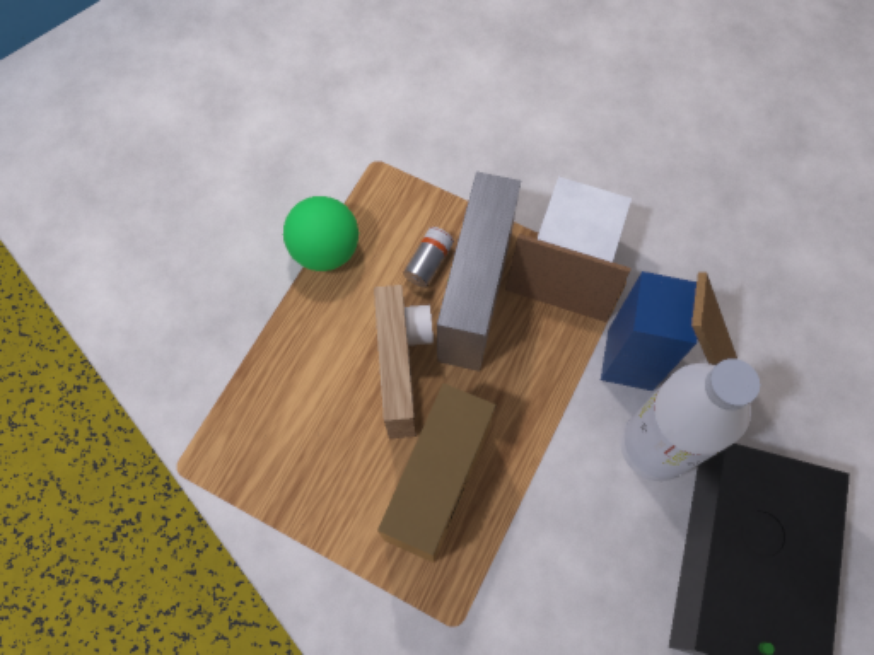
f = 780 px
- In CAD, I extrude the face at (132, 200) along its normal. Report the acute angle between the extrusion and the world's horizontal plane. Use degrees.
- Roughly 90 deg.
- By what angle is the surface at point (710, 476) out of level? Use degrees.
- Roughly 90 deg.
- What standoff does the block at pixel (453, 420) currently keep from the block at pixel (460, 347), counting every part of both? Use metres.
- Roughly 0.04 metres.
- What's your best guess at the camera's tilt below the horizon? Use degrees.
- Roughly 69 deg.
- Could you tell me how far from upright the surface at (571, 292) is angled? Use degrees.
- Roughly 11 deg.
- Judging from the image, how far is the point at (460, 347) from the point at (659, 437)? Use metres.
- Roughly 0.17 metres.
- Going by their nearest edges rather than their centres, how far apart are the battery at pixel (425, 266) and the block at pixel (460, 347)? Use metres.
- Roughly 0.01 metres.
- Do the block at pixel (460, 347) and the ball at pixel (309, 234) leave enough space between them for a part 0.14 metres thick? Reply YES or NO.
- NO.
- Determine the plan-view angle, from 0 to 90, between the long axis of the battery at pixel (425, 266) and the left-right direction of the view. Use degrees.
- Roughly 62 deg.
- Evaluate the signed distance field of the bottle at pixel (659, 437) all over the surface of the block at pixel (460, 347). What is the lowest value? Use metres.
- Roughly 0.13 metres.
